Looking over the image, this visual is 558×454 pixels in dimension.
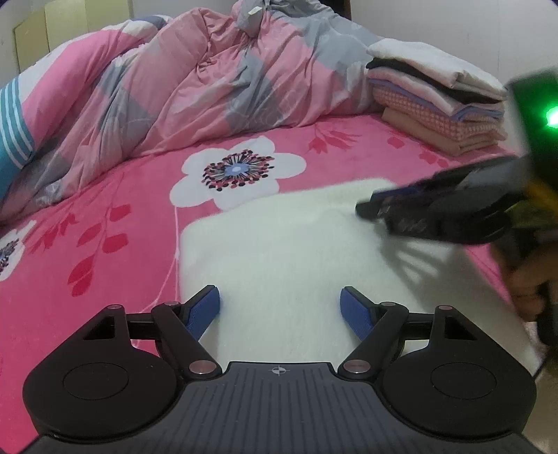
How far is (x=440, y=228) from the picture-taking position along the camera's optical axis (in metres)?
0.115

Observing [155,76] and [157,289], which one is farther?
[155,76]

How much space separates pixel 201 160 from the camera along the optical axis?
0.469m

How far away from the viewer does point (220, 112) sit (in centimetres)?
49.7

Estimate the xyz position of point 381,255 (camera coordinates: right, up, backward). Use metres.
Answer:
(0.067, -0.017, -0.166)

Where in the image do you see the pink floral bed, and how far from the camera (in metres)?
[104,217], 0.366 metres

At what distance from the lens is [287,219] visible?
0.686ft

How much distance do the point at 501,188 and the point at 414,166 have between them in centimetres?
31.9

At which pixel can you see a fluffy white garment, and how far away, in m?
[296,251], 0.170 m

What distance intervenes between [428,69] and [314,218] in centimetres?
38.3

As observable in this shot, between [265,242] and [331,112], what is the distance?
0.506 m

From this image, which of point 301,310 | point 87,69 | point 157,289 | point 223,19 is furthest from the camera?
point 223,19

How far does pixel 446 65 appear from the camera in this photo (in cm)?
31.9

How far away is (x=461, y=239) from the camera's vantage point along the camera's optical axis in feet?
0.337

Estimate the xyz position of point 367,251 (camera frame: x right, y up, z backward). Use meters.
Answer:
(0.057, -0.015, -0.168)

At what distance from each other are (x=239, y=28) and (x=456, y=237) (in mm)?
705

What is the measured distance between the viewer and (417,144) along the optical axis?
45.2 cm

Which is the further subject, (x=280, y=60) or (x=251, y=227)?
(x=280, y=60)

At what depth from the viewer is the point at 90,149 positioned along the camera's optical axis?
43.5 cm
